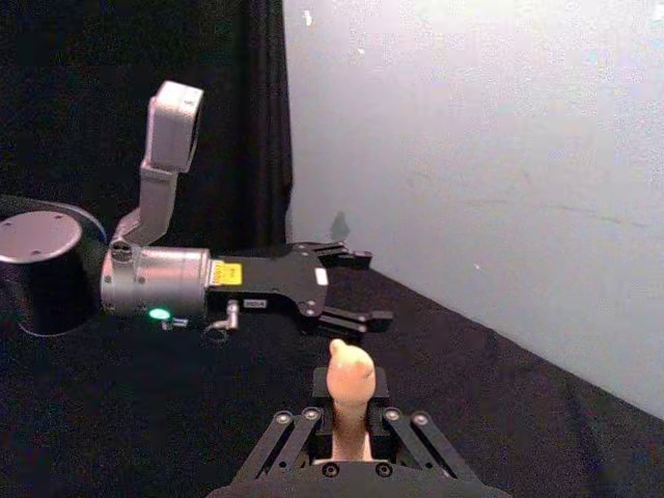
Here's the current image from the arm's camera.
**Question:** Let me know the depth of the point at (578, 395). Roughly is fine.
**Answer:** 41 centimeters

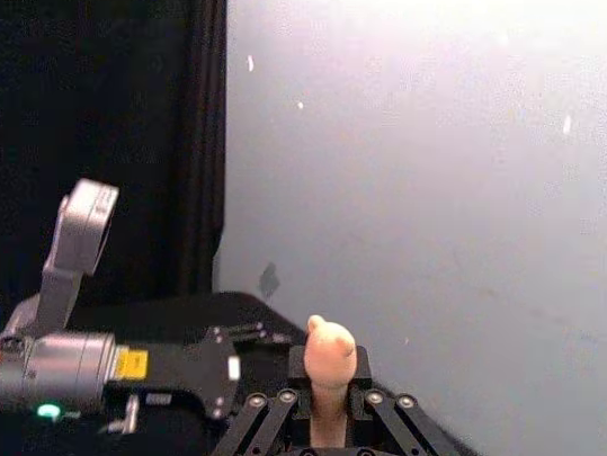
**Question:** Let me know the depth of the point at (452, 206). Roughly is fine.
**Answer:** 51 centimeters

